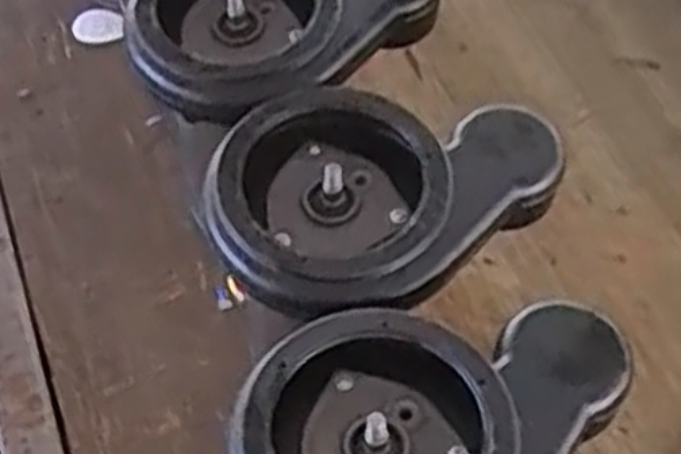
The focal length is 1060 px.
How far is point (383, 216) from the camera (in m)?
0.49
